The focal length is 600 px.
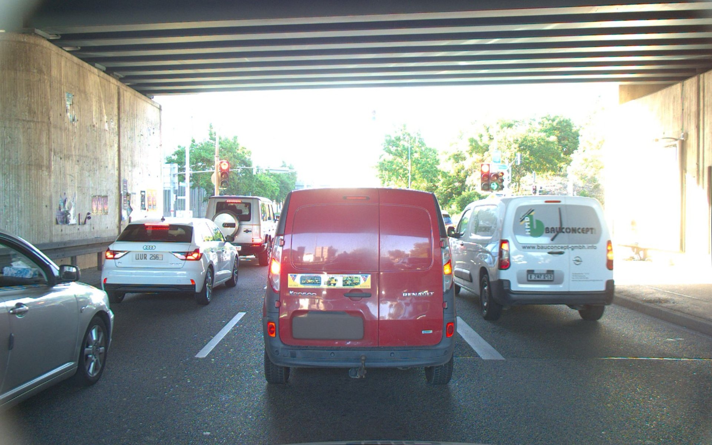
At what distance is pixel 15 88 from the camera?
11.9m

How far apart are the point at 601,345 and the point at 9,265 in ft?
20.8

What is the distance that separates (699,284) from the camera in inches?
465

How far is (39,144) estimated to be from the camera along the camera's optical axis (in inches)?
483

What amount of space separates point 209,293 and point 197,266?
0.56 meters

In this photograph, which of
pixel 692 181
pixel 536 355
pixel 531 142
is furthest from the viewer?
pixel 531 142

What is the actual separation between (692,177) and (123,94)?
597 inches

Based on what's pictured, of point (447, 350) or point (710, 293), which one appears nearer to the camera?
point (447, 350)

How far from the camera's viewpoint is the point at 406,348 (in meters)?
5.01

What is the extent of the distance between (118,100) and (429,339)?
46.1 ft

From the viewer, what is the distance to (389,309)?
5052 millimetres

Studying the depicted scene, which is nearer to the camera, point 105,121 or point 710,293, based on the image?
point 710,293

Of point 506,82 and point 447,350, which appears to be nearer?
point 447,350

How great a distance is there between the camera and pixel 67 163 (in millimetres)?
13258

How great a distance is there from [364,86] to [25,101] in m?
9.87

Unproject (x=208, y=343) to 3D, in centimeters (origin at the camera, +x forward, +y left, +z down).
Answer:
(717, 184, 142)

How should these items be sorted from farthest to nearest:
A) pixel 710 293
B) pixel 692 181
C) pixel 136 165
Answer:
pixel 136 165 > pixel 692 181 > pixel 710 293

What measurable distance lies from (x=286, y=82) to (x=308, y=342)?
553 inches

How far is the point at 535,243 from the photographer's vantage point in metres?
8.23

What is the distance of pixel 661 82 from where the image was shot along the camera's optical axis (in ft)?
59.0

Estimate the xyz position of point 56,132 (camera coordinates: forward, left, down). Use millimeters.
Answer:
(12781, 6512, -1759)

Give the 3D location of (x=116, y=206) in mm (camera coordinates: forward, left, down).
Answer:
(16247, 6639, -319)

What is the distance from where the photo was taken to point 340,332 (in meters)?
5.00
